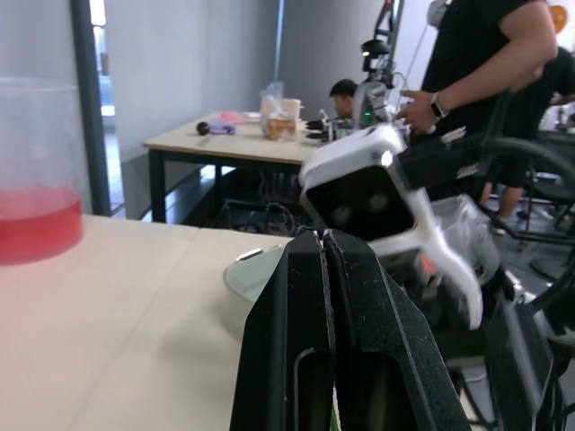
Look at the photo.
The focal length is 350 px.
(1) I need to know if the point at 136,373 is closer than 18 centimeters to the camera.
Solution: no
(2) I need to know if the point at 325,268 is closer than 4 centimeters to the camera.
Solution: no
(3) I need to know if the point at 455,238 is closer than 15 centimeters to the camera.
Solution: no
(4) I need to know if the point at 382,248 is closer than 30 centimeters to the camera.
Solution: yes
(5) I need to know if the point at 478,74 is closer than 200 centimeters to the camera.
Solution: yes
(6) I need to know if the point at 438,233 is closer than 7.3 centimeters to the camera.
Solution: no
